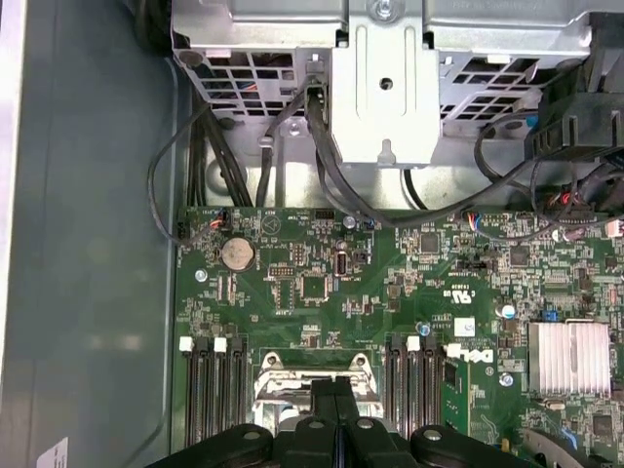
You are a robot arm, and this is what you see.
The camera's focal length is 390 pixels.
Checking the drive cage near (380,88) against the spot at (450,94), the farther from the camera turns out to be the spot at (450,94).
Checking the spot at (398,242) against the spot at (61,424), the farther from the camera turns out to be the spot at (398,242).
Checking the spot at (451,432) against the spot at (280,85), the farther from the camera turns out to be the spot at (280,85).
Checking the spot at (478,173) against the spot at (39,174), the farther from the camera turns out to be the spot at (478,173).
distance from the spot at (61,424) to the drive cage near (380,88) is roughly 18 cm
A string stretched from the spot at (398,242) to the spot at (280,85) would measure 12 cm.
